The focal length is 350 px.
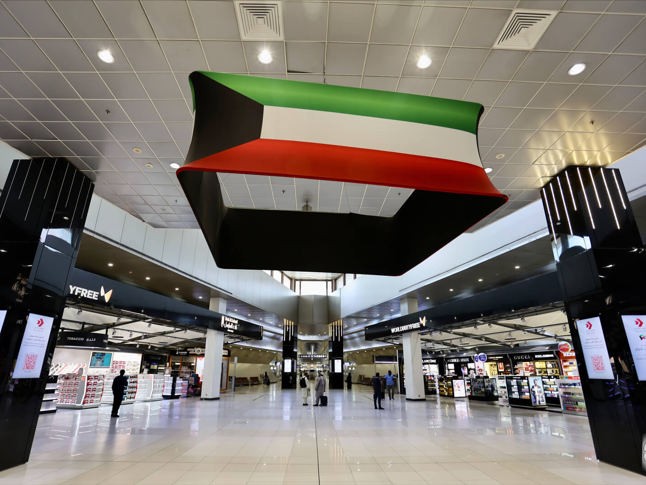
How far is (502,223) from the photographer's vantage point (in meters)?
12.0

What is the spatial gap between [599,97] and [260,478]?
754cm

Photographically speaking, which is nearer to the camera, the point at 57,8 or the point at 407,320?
the point at 57,8

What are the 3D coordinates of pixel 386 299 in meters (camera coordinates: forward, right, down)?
(20.02, 3.69, 3.30)

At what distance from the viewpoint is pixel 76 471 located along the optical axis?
5334 mm

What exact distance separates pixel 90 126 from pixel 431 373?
23964mm

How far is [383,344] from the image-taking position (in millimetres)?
31654

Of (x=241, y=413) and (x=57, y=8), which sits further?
(x=241, y=413)

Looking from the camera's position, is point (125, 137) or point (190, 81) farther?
point (125, 137)

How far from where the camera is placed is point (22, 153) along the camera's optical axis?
663 cm

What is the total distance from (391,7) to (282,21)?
1.26m

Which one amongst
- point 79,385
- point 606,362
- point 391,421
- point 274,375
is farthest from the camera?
point 274,375

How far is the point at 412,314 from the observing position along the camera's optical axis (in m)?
16.5

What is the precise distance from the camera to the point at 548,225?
742cm

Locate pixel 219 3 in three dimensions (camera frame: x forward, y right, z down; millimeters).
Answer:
(3905, -1167, -2686)

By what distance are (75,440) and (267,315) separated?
61.1 feet

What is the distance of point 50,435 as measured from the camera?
8097 mm

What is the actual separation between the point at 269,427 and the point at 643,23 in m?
10.8

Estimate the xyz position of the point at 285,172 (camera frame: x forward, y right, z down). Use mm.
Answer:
(2848, -308, -578)

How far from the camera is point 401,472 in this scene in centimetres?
535

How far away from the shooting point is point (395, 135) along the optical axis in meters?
3.30

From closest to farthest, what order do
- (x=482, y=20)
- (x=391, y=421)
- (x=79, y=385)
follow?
(x=482, y=20), (x=391, y=421), (x=79, y=385)

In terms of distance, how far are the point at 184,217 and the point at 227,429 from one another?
5.69 meters
